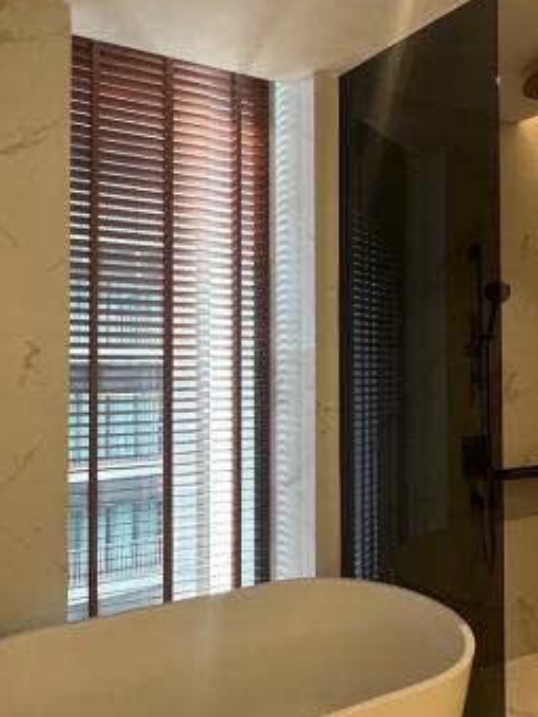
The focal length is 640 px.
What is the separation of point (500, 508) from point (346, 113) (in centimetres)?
164

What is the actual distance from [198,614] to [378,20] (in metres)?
2.11

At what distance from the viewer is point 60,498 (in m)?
2.04

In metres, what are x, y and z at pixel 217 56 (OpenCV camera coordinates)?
(-0.20, -1.16, 2.44)

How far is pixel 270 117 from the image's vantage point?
2771 millimetres

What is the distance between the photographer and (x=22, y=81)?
79.7 inches

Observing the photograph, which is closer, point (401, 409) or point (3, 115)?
point (3, 115)

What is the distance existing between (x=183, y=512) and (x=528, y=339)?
1.83 metres

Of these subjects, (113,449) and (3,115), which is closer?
(3,115)

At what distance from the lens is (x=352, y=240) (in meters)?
2.55

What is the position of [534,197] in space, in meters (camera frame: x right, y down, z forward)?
(1.30, -0.79, 3.11)

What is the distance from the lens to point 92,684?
1.87 m

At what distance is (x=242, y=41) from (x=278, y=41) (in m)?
0.13

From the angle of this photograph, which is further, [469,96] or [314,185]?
[314,185]

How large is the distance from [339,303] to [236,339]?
46cm

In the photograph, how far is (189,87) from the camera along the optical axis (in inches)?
103

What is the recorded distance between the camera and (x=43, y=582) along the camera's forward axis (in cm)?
200

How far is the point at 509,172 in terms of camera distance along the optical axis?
120 inches

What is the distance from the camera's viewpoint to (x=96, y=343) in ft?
7.76

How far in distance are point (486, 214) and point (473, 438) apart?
2.48 feet

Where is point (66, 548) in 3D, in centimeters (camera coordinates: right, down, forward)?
(-65, 61, 203)
